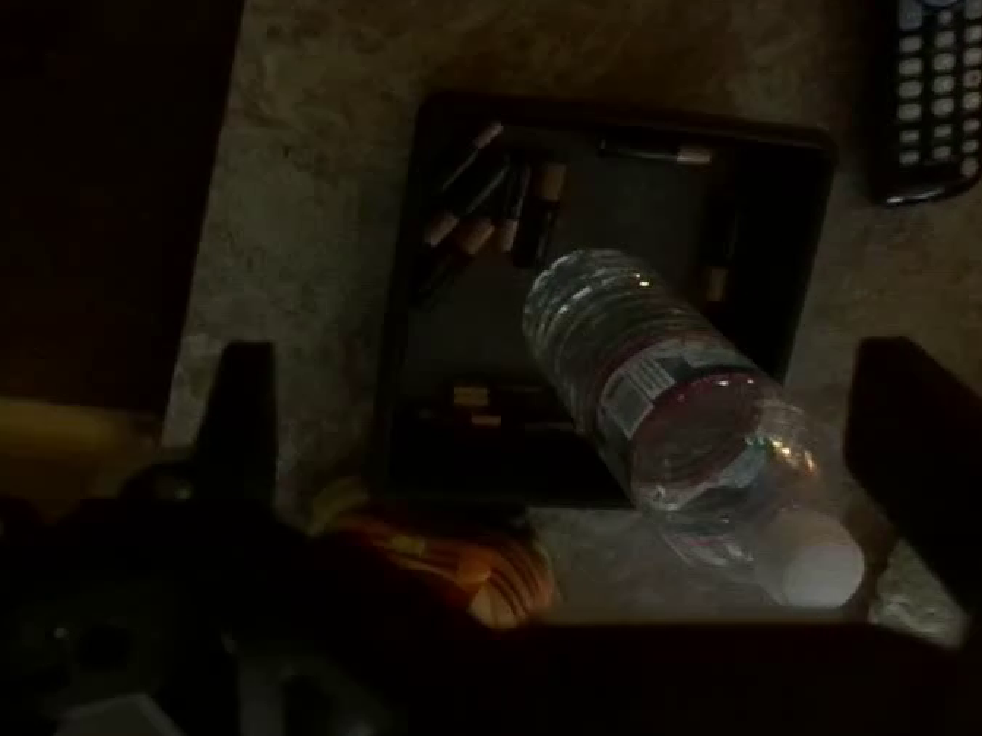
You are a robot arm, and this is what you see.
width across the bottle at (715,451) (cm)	5.8
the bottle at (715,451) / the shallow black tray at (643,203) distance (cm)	16.0
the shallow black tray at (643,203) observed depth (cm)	46.3
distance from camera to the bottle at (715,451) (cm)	32.5
